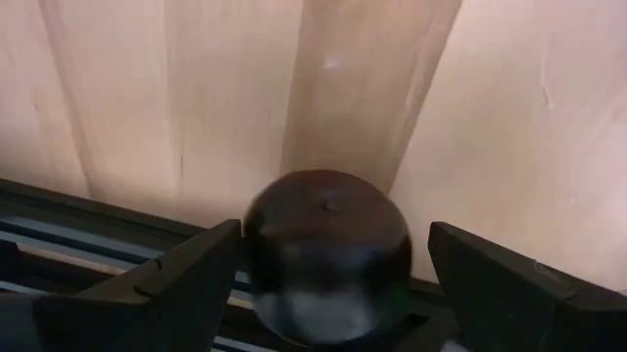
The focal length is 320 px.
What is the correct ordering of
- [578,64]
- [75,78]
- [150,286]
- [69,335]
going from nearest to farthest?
[69,335] < [150,286] < [578,64] < [75,78]

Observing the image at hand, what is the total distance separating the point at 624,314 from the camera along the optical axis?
0.162ft

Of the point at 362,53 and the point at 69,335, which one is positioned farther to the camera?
the point at 362,53

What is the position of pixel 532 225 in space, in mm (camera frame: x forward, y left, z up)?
(118, -83, -18)

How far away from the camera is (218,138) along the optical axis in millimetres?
119

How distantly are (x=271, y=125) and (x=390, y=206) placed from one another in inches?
1.99

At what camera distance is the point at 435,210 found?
0.122 m

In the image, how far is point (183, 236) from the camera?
0.460 feet

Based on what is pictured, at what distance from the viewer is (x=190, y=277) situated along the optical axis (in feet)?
0.230

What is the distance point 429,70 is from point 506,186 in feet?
0.168

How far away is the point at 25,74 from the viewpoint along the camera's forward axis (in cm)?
11.8

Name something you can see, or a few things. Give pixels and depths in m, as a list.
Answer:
- dark round knob (325,245): 0.097 m

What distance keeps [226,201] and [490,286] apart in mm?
100

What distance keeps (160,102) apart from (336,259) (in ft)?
0.276

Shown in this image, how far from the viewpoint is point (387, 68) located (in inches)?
3.87

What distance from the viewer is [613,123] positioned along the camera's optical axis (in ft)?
0.316

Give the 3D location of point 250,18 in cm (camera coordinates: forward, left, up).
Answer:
(9.7, 1.8, 4.9)

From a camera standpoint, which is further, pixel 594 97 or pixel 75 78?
pixel 75 78
